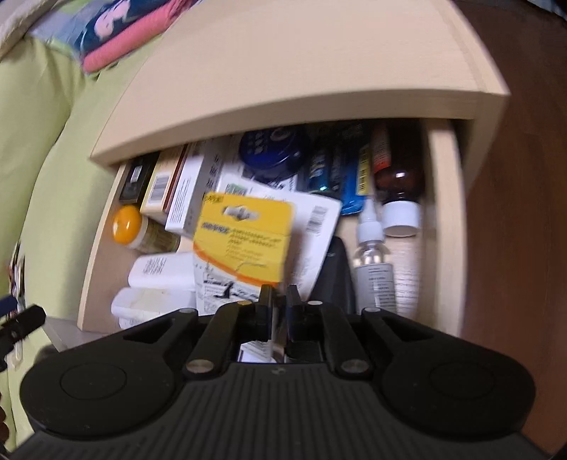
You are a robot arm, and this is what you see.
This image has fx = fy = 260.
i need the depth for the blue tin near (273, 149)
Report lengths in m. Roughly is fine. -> Looks like 0.22 meters.
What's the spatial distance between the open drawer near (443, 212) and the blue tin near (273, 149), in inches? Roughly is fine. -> It comes to 6 inches.
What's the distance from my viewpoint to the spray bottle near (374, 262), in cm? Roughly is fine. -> 18 centimeters, roughly.
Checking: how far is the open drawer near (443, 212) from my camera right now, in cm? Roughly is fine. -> 13 centimeters from the camera.
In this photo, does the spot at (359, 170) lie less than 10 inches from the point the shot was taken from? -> yes
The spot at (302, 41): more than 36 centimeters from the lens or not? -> no
